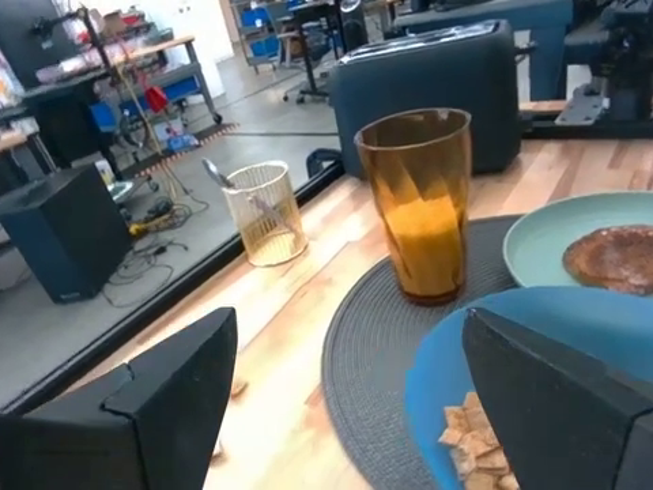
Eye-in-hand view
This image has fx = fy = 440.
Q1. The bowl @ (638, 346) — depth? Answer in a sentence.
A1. The camera's distance to the bowl @ (638, 346) comes out to 0.27 m.

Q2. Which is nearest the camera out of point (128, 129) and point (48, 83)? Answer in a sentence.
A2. Of point (128, 129) and point (48, 83), the lower depth value goes to point (48, 83).

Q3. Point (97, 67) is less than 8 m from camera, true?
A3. yes

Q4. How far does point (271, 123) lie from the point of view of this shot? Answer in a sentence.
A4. Point (271, 123) appears at a camera distance of 4.60 m.

